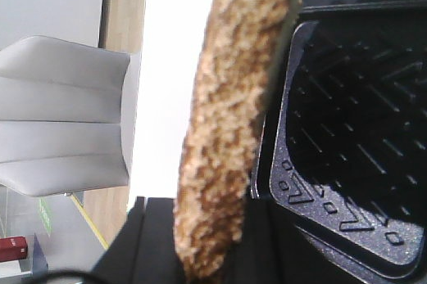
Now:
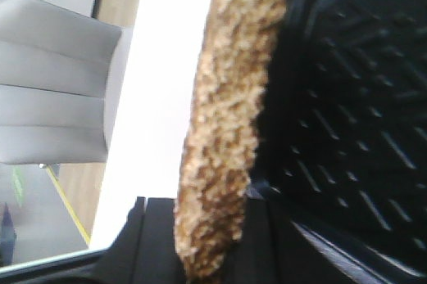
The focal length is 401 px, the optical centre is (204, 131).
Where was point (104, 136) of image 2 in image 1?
[124, 160]
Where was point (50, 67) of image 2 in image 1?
[65, 99]
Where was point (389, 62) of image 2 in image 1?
[355, 84]
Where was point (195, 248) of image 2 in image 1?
moved
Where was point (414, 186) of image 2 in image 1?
[386, 188]
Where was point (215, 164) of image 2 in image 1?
moved
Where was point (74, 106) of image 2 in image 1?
[91, 134]
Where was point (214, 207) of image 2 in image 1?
moved
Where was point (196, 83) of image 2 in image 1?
on the gripper
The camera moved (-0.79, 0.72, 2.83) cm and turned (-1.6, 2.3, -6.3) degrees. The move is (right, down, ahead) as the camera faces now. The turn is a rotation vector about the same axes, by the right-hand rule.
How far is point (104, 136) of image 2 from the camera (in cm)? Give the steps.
Same point in image 1: (124, 160)
Lens distortion: small
With the camera's turn undone = (124, 160) rotated by (1.6, -2.3, 6.3) degrees = (105, 139)
Disparity in y = 139 - 136 = 3 px, too small to triangulate
Estimated depth ~ 132.8 cm
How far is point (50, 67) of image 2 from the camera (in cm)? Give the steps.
Same point in image 1: (65, 99)
Lens distortion: small
With the camera's turn undone = (65, 99) rotated by (1.6, -2.3, 6.3) degrees = (51, 71)
Disparity in y = 71 - 67 = 4 px, too small to triangulate
Estimated depth ~ 126.2 cm
